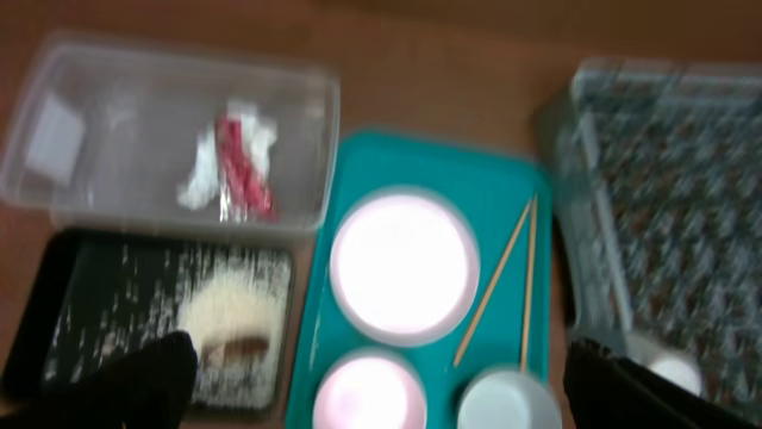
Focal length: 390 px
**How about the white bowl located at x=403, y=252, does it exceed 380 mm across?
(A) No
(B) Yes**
(A) No

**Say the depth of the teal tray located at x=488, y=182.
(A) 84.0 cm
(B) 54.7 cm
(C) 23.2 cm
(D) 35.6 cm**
(B) 54.7 cm

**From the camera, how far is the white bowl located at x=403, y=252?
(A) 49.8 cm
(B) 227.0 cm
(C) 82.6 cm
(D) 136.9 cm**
(A) 49.8 cm

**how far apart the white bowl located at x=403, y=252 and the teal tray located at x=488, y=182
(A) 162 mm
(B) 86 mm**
(A) 162 mm

